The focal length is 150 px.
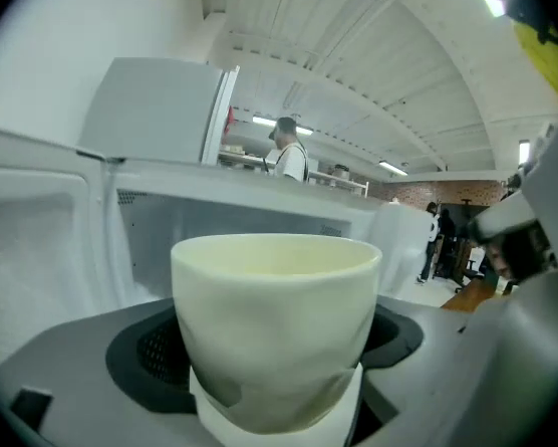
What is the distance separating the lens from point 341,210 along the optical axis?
16.5 centimetres

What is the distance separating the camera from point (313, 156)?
3781 millimetres

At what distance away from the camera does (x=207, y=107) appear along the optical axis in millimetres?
438

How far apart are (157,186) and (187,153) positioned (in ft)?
1.413

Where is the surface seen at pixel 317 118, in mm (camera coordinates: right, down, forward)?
(822, -2231, 2776)

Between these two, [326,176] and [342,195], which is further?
[326,176]

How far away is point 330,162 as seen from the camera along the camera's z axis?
3.930m

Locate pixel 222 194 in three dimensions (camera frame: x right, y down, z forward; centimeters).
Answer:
(-5.3, -2.7, 13.6)

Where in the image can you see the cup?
(274, 321)

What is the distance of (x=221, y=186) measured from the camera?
135mm

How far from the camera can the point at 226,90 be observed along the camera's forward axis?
1.446ft

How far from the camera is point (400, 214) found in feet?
0.527

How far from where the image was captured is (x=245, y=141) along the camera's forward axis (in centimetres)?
357.2

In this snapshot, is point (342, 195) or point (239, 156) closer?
point (342, 195)

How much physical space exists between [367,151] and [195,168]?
4.853 metres

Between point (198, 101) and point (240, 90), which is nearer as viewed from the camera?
point (198, 101)

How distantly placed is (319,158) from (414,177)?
124.63 inches

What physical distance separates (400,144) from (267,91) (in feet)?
10.446
